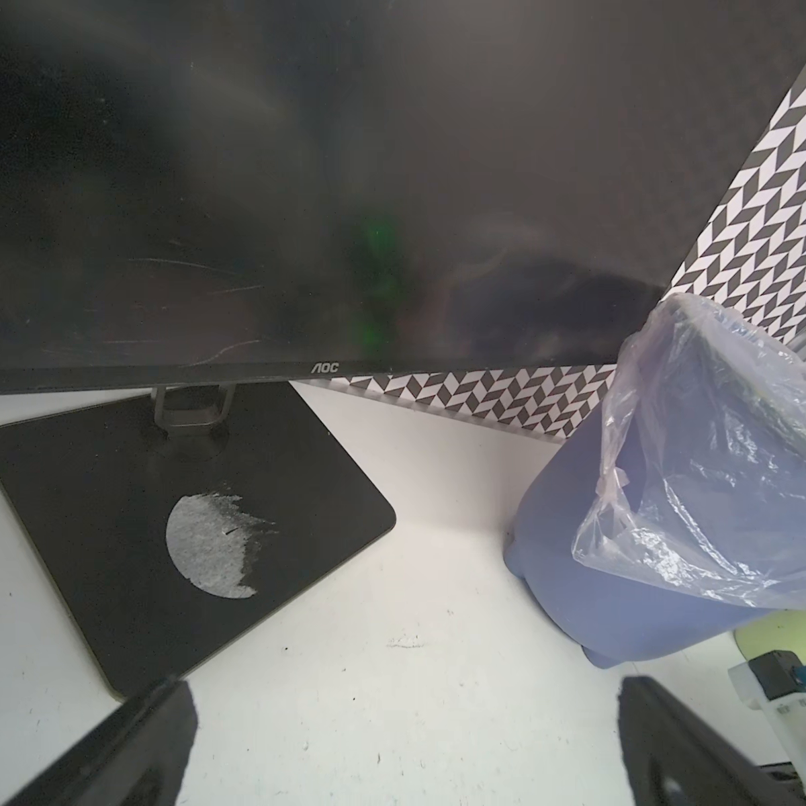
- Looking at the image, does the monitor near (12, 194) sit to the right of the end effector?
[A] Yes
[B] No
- B
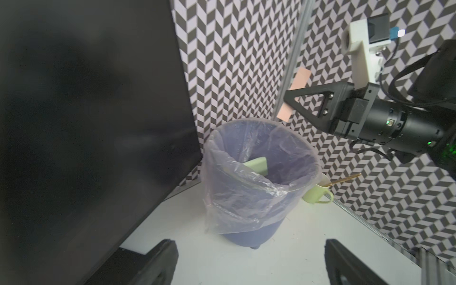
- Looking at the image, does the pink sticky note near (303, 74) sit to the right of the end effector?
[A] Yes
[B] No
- A
